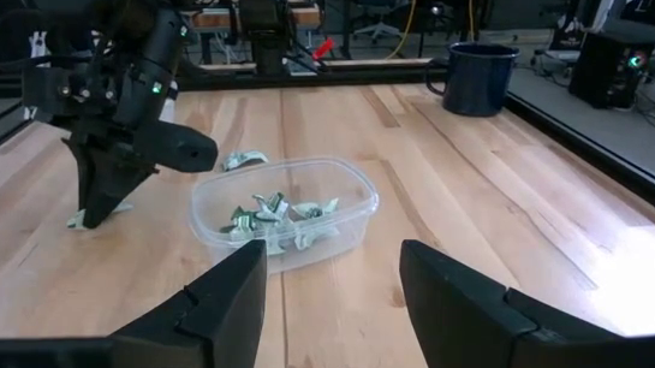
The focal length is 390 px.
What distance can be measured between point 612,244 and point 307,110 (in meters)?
0.418

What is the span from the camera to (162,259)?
309 millimetres

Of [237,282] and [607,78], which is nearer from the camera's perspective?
[237,282]

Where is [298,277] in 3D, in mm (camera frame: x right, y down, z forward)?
(-22, 71, 297)

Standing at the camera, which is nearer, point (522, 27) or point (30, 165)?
point (30, 165)

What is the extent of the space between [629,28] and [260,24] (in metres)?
3.195

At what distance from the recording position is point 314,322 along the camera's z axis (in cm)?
26.1

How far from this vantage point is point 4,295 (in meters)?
0.270

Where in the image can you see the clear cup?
(284, 212)

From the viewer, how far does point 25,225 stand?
1.113 ft

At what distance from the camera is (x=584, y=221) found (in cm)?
36.6

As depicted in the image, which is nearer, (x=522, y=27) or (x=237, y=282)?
(x=237, y=282)

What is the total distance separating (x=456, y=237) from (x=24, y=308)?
1.109ft

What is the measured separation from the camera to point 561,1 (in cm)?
416.8

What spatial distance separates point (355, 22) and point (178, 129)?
3.575m

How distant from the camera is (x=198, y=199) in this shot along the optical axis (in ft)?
1.043

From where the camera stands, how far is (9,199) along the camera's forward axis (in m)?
0.377

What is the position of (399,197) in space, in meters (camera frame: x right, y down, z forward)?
(0.072, 0.014, 0.397)
